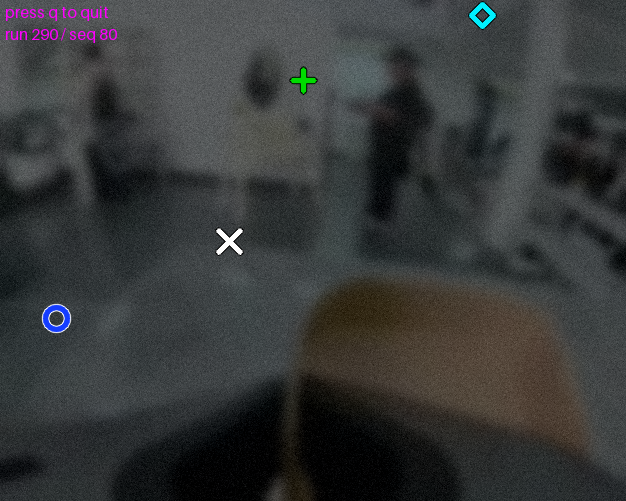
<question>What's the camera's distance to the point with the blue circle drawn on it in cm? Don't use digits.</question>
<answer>one hundred twenty-four centimetres</answer>
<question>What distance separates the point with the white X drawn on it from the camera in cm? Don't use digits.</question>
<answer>two hundred eighteen centimetres</answer>
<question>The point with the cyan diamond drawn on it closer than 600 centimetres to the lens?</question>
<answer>yep</answer>
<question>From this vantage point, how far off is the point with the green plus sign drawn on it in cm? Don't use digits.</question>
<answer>two hundred seventy-three centimetres</answer>
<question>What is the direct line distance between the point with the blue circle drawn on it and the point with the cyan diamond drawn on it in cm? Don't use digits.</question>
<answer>four hundred eighty-six centimetres</answer>
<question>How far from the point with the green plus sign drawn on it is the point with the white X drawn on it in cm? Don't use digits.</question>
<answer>one hundred ninety-three centimetres</answer>
